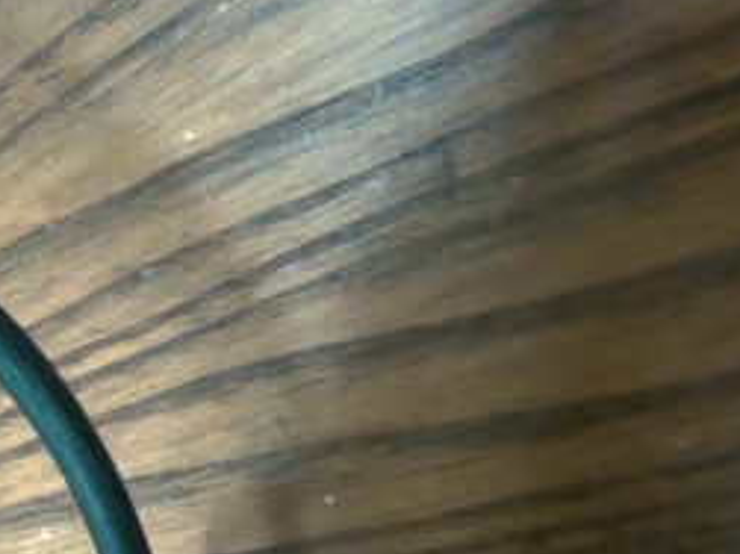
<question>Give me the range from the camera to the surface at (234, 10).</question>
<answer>Around 8.8 centimeters</answer>
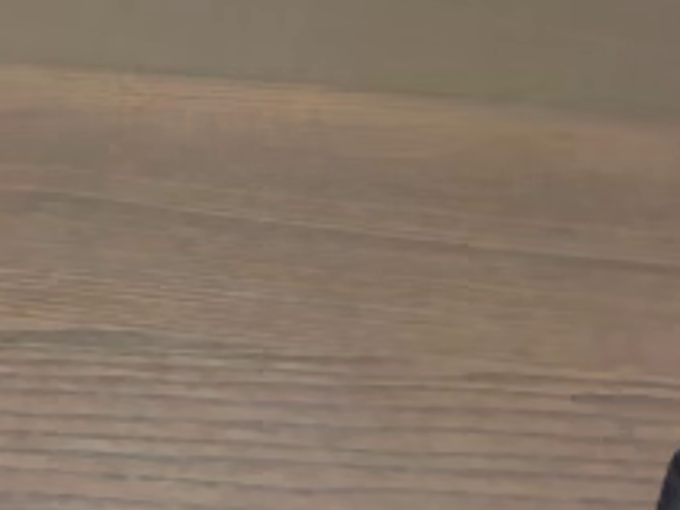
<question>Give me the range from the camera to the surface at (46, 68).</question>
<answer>Around 60.3 centimeters</answer>
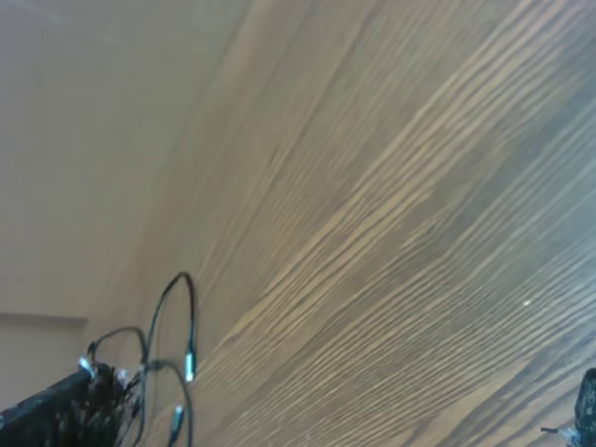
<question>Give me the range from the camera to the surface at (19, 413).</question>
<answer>Around 7.4 centimeters</answer>
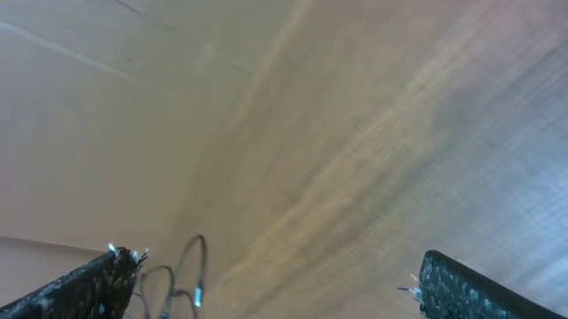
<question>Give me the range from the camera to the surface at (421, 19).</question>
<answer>Around 26.9 centimeters</answer>
